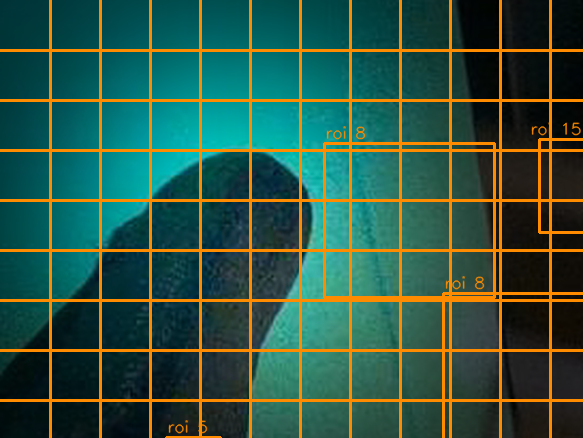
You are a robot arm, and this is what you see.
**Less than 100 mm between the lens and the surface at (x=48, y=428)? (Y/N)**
Y

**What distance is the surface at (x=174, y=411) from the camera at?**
67 mm

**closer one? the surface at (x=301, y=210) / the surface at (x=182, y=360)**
the surface at (x=182, y=360)

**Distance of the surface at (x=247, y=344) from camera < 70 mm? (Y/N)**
N

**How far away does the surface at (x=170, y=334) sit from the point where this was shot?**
69 mm

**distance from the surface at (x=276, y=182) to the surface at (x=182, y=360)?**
33 mm

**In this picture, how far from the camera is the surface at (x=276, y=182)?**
97 mm

